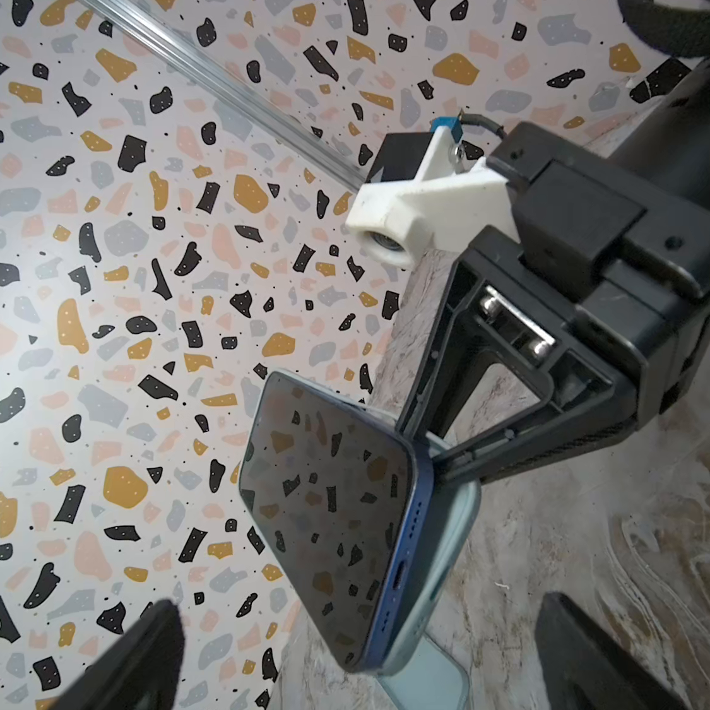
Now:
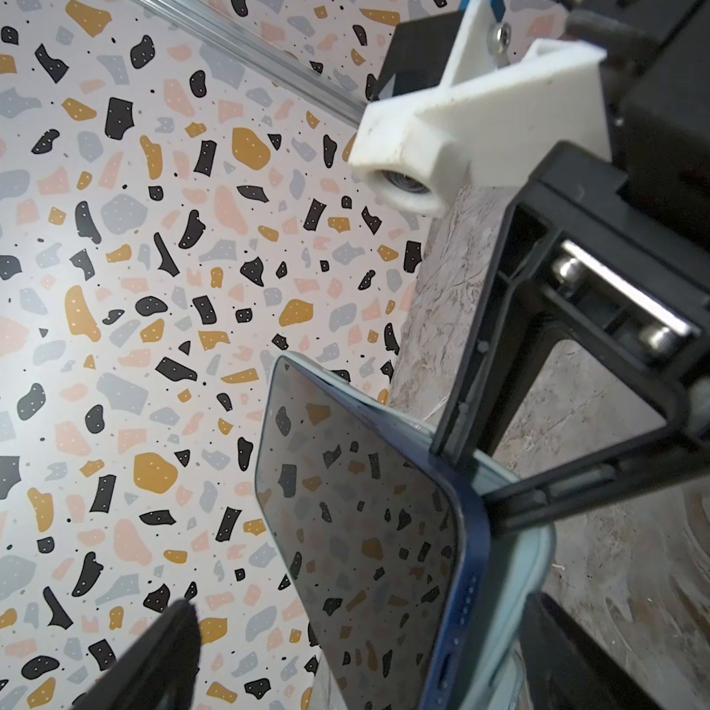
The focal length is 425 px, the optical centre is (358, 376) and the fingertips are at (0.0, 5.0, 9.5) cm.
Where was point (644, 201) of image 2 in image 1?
[532, 265]
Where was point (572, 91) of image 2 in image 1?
[496, 195]
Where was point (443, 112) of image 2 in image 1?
[416, 197]
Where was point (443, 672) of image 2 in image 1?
[397, 577]
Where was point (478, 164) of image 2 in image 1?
[439, 234]
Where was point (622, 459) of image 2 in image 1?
[521, 428]
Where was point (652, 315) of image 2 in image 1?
[536, 333]
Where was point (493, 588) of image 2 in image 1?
[437, 529]
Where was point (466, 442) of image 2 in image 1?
[420, 423]
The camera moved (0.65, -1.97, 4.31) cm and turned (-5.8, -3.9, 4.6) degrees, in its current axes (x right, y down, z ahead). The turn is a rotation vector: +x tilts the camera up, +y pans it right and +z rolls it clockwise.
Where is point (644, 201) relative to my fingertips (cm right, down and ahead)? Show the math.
Match in image 1: (532, 265)
Lens distortion: small
Corrected for the turn = (532, 265) rotated by (5.8, 3.9, -4.6) degrees = (562, 197)
Parallax in x = 562 − 644 = -82 px
Pixels from centre = 562 − 358 = 204 px
Depth = (focal length × move right − pixels from centre × move ahead) / parallax = (425 × 0.65 − 204 × 4.31) / (-82) = (276.25 − 879.24) / (-82) = -602.99 / (-82) = 7.4 cm
Right of the camera = (x − centre x) × depth / focal length = (644 − 358) × 7.4 / 425 = 5.0 cm
Down from the camera = (y − centre y) × depth / focal length = (201 − 376) × 7.4 / 425 = -3.0 cm
Offset = (right, down, depth) − fingertips = (5.0, -3.0, 7.4) − (0.0, 5.0, 9.5) = (5.0, -8.0, -2.1) cm
Would closing now pinch that exact spot? no
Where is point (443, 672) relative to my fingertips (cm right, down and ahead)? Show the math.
Match in image 1: (397, 577)
Lens distortion: small
Corrected for the turn = (397, 577) rotated by (5.8, 3.9, -4.6) degrees = (438, 524)
Parallax in y = 524 − 672 = -148 px
Pixels from centre = 524 − 376 = 148 px
Depth = (focal length × move down − pixels from centre × move ahead) / parallax = (425 × (-1.97) − 148 × 4.31) / (-148) = (-837.25 − 637.88) / (-148) = -1475.13 / (-148) = 10.0 cm
Right of the camera ≈ 2.0 cm
Down from the camera ≈ 6.5 cm
Offset = (right, down, depth) − fingertips = (2.0, 6.5, 10.0) − (0.0, 5.0, 9.5) = (2.0, 1.5, 0.5) cm
Would closing now pinch that exact spot? maybe
